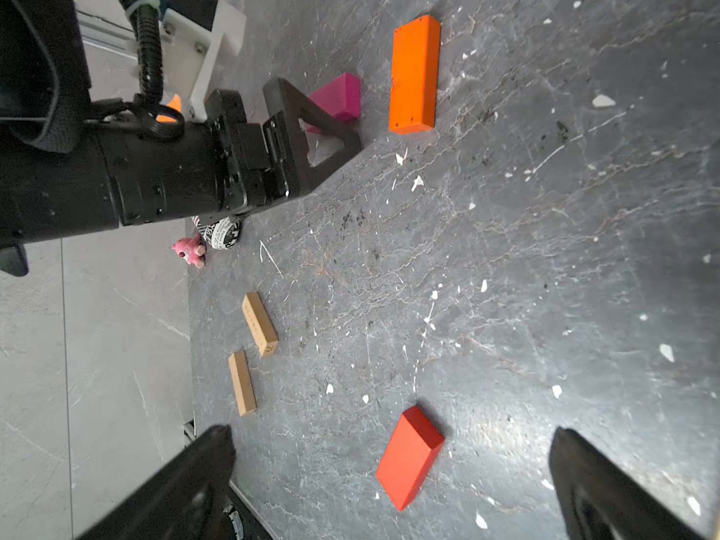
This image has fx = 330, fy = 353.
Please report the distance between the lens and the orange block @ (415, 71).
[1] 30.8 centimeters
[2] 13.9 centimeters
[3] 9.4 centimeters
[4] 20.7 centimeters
[4] 20.7 centimeters
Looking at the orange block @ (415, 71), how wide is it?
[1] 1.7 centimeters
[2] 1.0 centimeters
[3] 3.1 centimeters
[3] 3.1 centimeters
